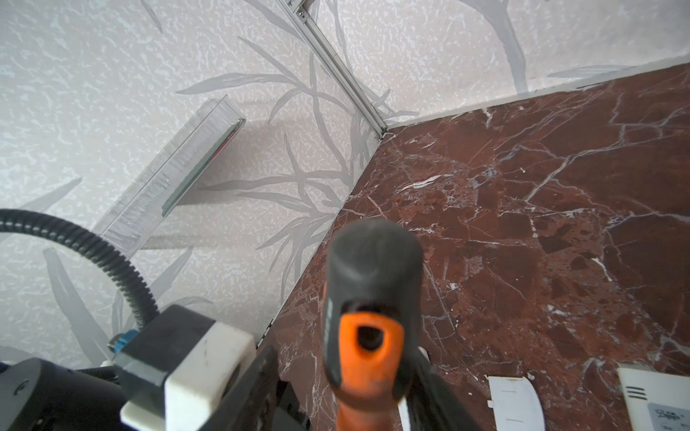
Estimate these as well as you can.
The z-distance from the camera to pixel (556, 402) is 230 millimeters.
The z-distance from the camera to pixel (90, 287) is 490 millimeters.
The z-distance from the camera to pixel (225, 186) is 596 millimeters.
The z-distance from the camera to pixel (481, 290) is 326 millimeters.
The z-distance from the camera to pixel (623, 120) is 319 millimeters.
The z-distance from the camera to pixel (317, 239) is 748 millimeters.
